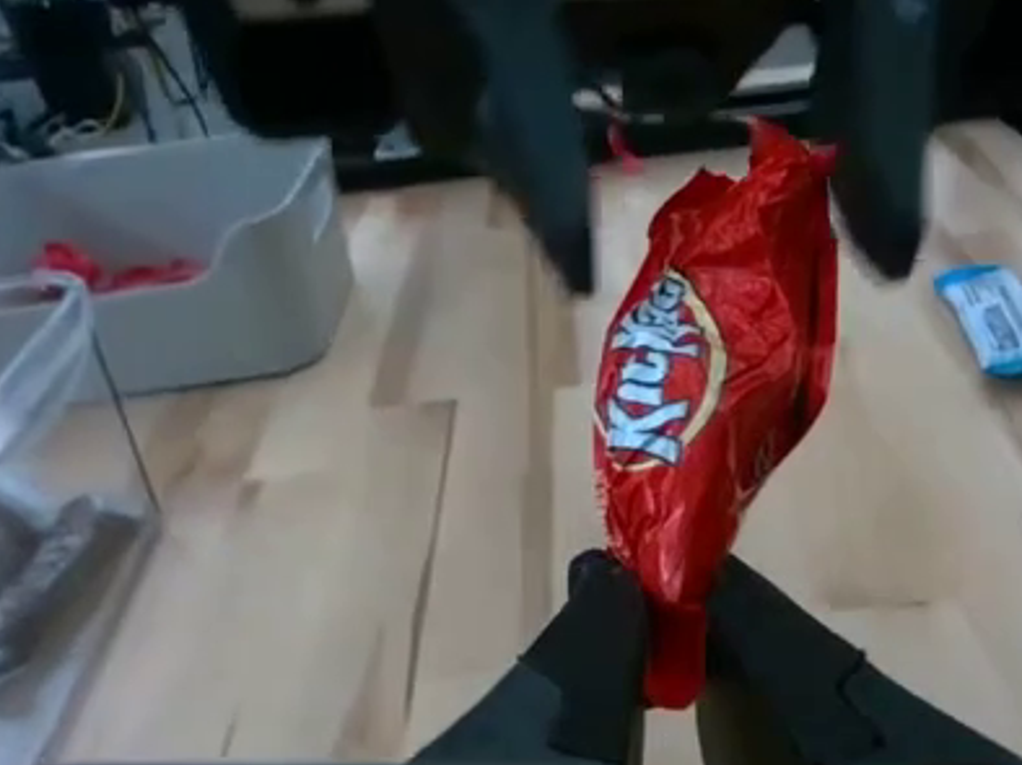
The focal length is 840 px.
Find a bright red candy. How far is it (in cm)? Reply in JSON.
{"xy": [717, 361], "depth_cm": 10.0}
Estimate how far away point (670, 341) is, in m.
0.10
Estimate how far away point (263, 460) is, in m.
0.36
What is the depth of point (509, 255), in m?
0.50
